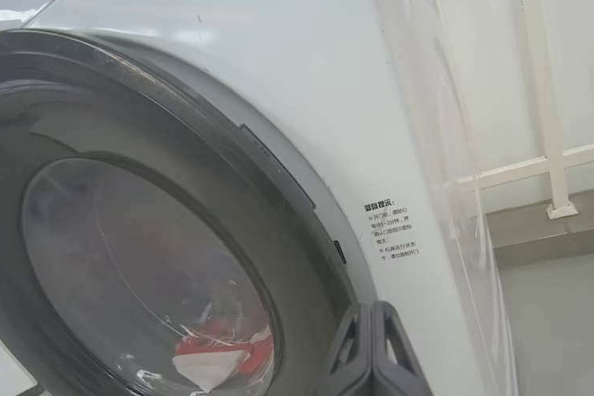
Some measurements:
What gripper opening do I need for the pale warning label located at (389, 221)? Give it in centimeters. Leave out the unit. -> 2.9
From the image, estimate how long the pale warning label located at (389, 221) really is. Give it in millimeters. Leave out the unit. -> 44
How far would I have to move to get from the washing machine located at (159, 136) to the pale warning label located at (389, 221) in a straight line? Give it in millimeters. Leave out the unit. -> 155
